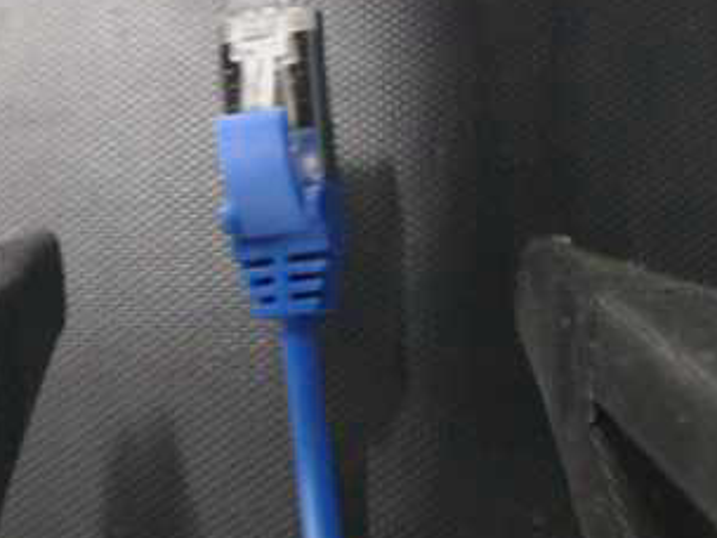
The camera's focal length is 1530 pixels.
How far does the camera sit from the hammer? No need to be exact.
Hammer not found
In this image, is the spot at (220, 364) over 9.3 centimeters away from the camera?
Yes
